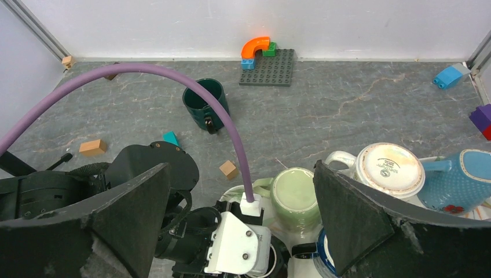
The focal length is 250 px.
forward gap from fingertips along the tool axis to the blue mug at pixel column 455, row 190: 0.085 meters
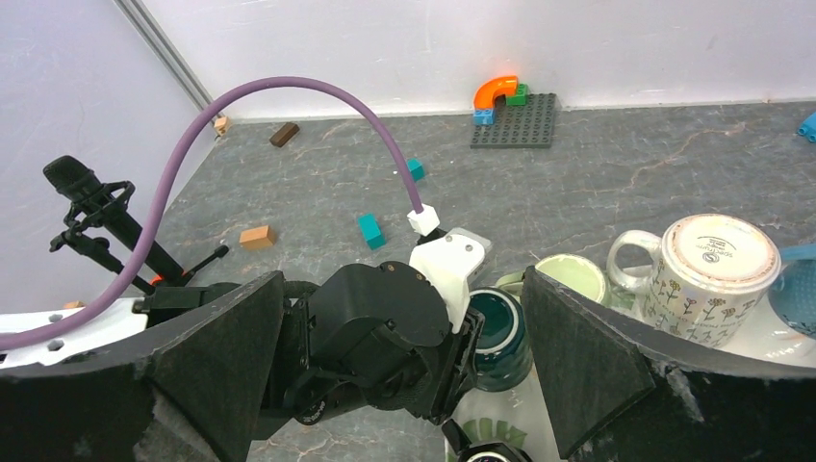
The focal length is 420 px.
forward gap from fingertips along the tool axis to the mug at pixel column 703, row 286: 0.101 meters
